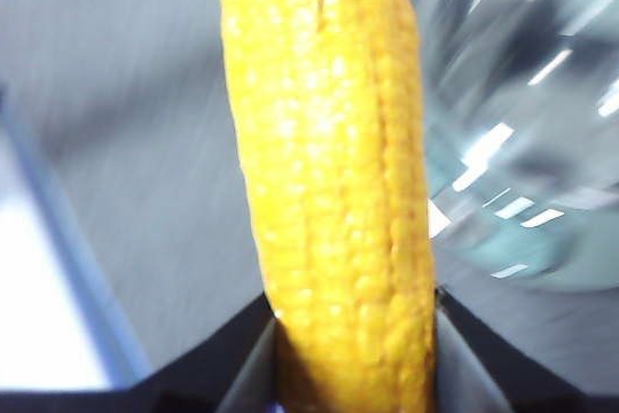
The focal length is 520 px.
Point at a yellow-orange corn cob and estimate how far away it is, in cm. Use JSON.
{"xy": [319, 24], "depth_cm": 9.4}
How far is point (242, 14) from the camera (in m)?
0.097
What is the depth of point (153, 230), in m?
0.393
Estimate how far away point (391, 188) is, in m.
0.098
